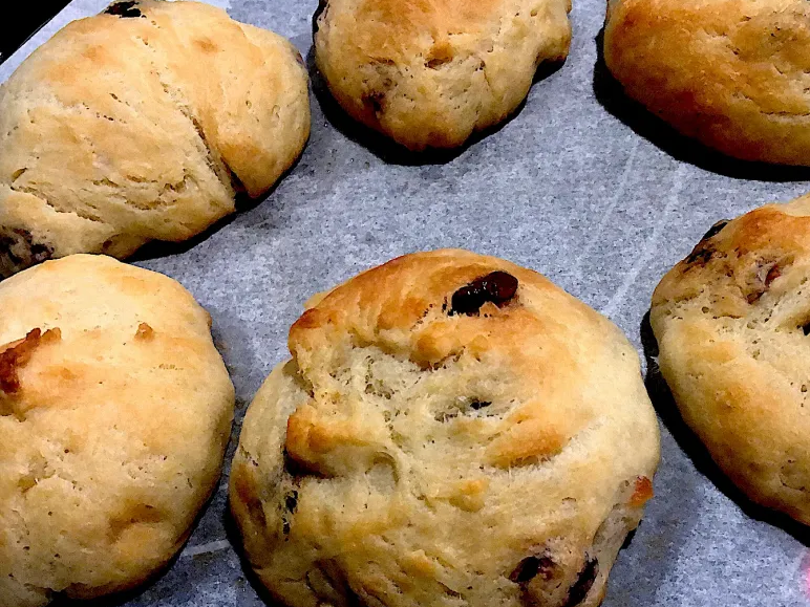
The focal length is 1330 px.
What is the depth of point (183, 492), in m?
0.236
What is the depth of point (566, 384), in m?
0.223
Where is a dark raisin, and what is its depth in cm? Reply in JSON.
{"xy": [484, 293], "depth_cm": 22.8}
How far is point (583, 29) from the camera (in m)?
0.306
